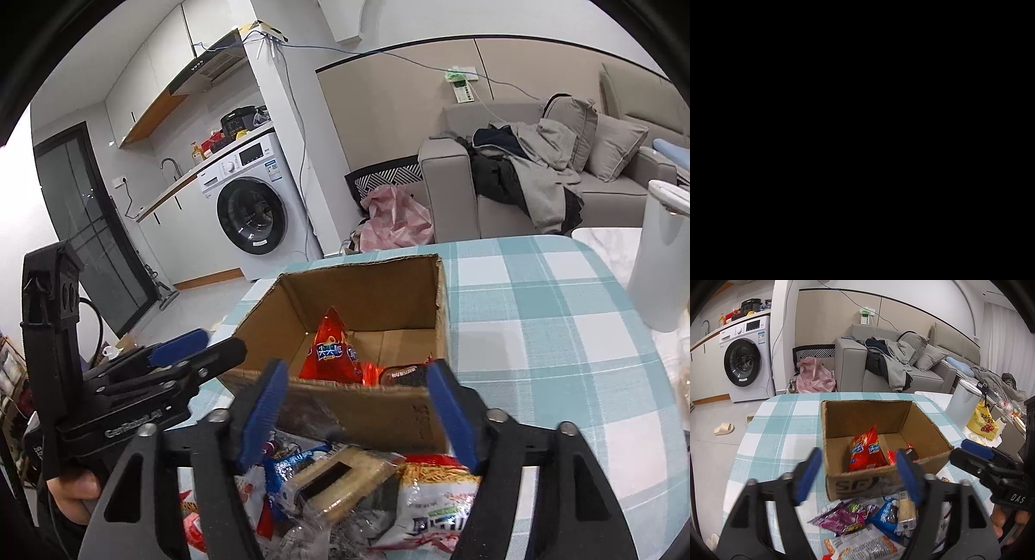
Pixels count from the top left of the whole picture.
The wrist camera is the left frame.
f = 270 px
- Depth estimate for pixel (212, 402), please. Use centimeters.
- Its depth is about 36.6 cm.
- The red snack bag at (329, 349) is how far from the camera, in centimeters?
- Depth: 27.2 cm.
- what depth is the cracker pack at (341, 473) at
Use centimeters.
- Somewhere near 17.4 cm.
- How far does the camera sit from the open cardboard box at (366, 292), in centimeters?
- Depth: 33.9 cm.
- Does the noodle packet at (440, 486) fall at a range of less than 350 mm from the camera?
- yes
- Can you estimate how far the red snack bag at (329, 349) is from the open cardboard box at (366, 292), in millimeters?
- roughly 99 mm
